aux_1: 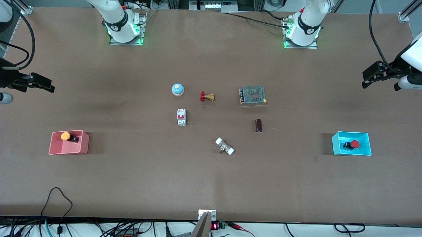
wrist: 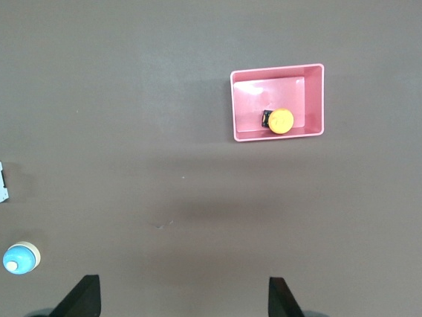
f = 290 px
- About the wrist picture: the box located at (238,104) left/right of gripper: Right
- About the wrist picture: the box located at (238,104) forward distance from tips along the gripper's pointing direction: 377 mm
